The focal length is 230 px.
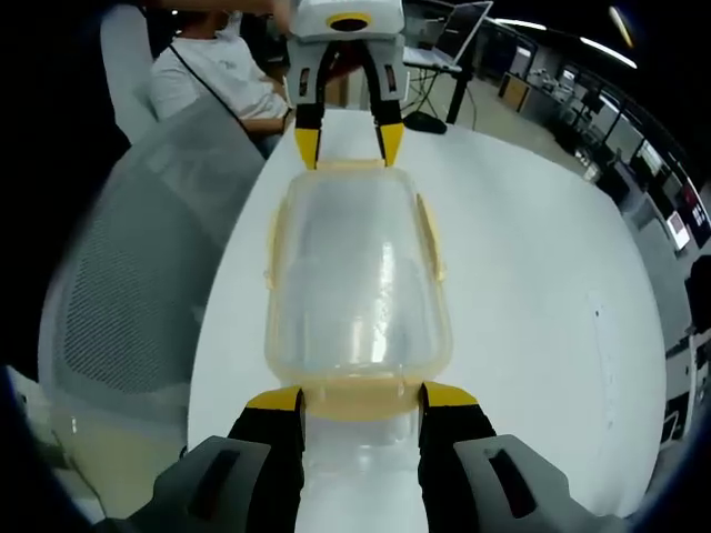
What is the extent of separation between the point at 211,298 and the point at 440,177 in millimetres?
380

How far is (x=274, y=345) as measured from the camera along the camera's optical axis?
18.5 cm

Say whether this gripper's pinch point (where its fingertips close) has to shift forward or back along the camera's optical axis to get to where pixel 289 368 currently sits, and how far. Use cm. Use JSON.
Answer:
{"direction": "forward", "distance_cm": 4.6}

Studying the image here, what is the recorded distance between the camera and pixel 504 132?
220.3 centimetres

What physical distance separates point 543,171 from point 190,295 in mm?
790

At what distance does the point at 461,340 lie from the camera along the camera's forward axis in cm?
22.6

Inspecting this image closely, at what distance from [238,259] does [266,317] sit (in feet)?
0.28

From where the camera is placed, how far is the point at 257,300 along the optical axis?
236 millimetres

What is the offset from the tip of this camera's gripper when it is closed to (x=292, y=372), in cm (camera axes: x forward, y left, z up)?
(4.4, 6.4, -2.4)

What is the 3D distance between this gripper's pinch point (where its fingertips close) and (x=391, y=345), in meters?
0.06

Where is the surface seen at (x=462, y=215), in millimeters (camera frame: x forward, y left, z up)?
(313, -152, 85)

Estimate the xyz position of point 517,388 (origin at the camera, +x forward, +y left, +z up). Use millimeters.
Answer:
(200, -181, -130)

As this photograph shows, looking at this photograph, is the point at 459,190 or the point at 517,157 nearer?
the point at 459,190

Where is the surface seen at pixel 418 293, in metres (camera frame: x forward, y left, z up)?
(0.202, -0.052, -0.017)

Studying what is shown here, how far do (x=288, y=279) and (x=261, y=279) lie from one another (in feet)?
0.20

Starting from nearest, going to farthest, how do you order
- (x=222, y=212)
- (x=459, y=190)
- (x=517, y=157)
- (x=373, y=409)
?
(x=373, y=409) → (x=222, y=212) → (x=459, y=190) → (x=517, y=157)

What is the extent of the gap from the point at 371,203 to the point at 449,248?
11.9cm

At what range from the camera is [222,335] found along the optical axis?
0.21 meters

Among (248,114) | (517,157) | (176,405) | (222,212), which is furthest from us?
(248,114)

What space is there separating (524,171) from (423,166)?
0.29 metres

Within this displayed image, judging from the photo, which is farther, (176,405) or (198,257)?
(198,257)

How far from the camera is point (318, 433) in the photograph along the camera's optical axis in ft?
0.58

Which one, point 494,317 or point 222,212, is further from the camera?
point 222,212

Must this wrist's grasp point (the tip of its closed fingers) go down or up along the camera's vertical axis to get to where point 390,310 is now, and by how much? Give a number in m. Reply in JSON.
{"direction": "up", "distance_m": 0.025}

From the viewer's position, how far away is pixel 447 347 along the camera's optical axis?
21.1cm

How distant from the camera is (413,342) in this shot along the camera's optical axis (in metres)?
0.18

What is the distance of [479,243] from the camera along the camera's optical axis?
0.29m
